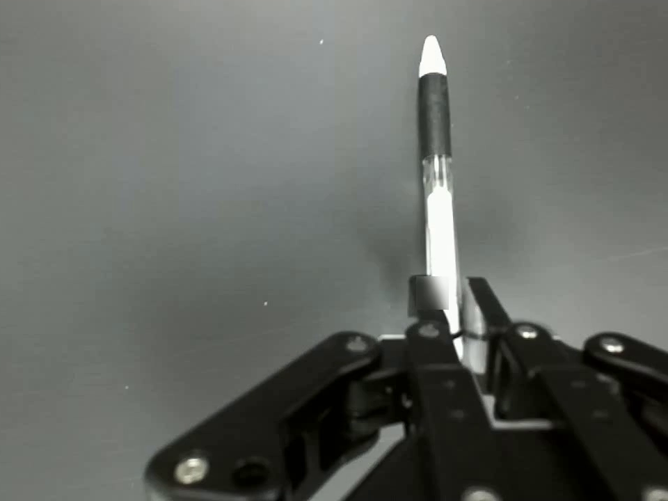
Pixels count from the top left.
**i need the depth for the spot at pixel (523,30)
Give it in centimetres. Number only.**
21.1

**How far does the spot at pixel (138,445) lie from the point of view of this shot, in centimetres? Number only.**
24.4

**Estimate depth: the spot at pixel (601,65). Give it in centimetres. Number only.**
21.2

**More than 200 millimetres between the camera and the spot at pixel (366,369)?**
no

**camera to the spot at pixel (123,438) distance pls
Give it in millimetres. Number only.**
244

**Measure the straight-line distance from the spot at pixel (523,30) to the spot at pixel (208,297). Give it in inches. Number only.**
7.0

